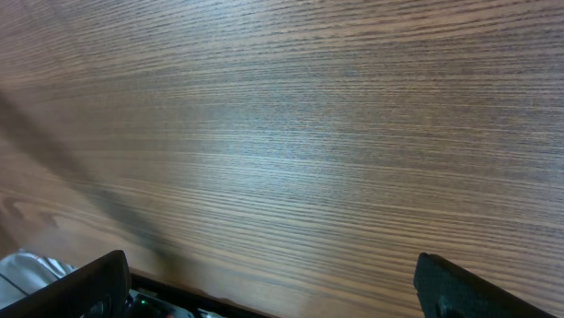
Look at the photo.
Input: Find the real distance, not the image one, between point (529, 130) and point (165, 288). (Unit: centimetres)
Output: 51.9cm
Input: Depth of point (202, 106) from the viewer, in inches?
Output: 9.5in
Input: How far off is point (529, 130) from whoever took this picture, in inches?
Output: 6.4in
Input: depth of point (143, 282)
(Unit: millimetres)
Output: 512mm
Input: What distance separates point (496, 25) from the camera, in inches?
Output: 5.6in
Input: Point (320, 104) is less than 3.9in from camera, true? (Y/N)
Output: N
